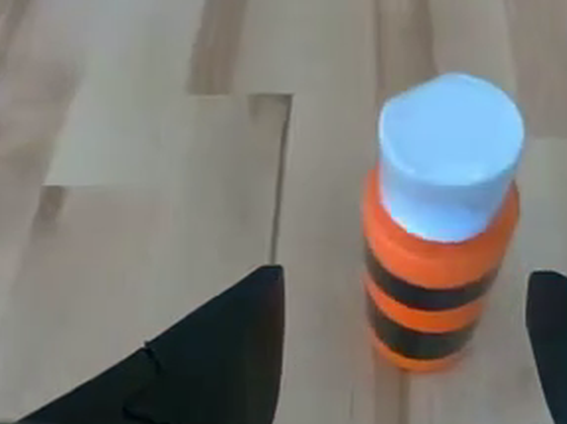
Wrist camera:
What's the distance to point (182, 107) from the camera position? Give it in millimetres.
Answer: approx. 254 millimetres
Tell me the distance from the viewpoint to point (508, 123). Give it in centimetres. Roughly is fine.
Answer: approx. 11 centimetres
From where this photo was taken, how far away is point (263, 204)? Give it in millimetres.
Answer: approx. 227 millimetres
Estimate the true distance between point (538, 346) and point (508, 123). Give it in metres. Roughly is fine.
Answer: approx. 0.04 metres
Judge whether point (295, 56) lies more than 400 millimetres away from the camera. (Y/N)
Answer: N
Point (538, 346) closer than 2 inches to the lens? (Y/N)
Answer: N
